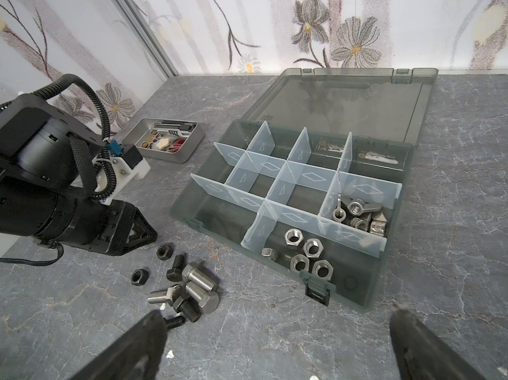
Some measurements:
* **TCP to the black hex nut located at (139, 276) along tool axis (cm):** 20.2
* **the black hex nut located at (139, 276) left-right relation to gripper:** left
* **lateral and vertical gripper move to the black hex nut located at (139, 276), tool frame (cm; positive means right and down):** -21.3, 17.6
